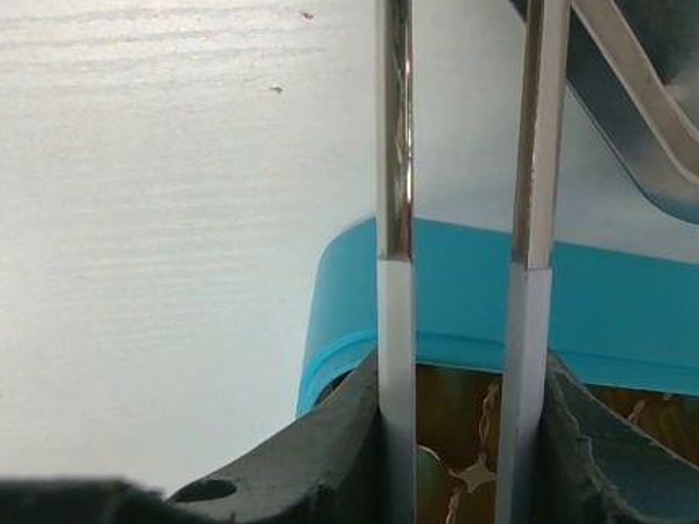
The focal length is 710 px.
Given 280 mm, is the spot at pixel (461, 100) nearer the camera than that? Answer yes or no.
Yes.
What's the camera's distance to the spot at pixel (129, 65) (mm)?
185
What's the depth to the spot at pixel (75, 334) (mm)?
233
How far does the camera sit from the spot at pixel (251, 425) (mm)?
251
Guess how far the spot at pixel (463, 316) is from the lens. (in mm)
165
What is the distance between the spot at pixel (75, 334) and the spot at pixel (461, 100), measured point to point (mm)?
139
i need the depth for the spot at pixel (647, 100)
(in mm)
175
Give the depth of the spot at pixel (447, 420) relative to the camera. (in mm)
192
